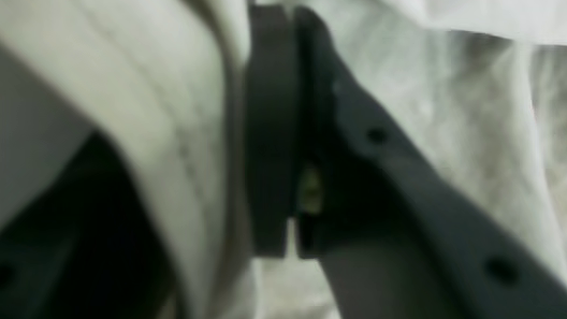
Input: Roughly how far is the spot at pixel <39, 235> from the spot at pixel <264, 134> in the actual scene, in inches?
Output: 1.5 inches or so.
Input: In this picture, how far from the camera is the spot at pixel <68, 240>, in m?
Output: Its depth is about 0.068 meters.
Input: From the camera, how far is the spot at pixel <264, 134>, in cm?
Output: The depth is 9.4 centimeters.
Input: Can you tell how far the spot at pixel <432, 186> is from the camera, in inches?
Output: About 3.1 inches.
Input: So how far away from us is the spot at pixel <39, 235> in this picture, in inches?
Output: 2.7 inches, roughly.
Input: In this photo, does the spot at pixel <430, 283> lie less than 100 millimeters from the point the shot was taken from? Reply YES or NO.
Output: YES.
